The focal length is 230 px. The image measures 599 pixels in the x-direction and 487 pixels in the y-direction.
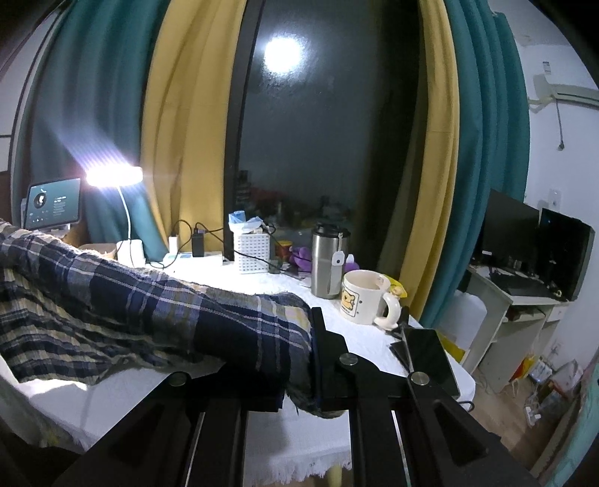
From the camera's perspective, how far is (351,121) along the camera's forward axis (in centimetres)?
69.6

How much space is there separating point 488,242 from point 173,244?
4.372 feet

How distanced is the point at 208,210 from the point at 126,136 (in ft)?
1.128

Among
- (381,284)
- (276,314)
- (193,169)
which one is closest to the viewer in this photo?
(276,314)

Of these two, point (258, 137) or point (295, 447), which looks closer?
point (295, 447)

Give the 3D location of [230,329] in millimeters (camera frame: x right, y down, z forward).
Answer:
(-23, 25, 75)

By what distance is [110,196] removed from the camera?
0.530 m

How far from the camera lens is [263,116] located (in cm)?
63.1

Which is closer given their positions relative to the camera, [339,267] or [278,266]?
[339,267]

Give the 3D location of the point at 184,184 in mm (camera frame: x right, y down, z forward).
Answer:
(-334, -212, 606)

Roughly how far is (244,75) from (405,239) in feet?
2.507

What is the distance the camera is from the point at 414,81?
0.645 meters

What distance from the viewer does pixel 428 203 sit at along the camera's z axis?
62.8cm

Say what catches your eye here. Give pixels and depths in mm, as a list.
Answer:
- cream mug (365, 300): 425 mm
- steel tumbler (330, 262): 497 mm
- white-covered table (232, 277): 613 mm

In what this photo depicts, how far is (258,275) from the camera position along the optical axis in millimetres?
641

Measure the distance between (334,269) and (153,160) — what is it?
1.796ft

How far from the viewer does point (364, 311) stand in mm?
433

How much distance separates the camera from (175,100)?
475 mm
